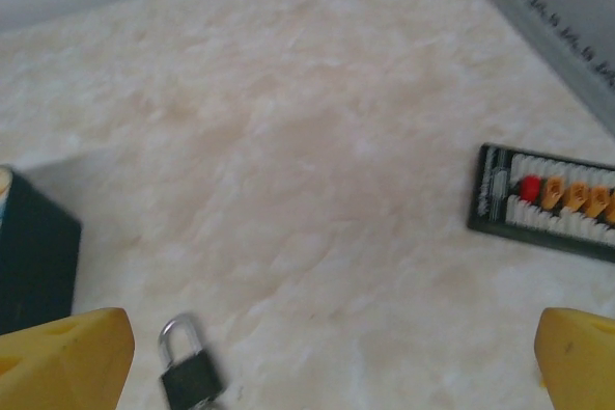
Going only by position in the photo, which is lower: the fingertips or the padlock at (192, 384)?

the padlock at (192, 384)

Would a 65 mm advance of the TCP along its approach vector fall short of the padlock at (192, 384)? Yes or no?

yes

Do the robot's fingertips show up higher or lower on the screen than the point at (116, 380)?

higher

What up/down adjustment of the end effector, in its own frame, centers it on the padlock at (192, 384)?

down: 147 mm

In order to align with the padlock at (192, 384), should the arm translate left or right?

left

